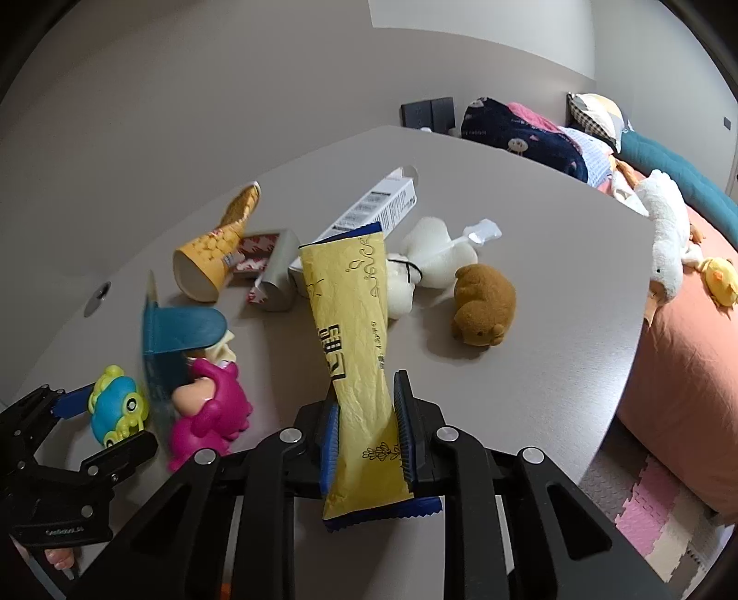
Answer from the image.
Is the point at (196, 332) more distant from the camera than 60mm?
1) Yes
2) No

1) Yes

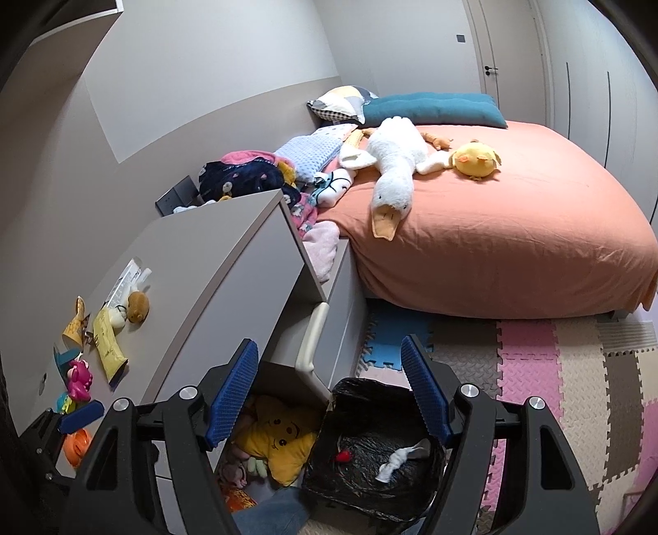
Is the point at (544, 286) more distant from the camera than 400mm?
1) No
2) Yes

2) Yes

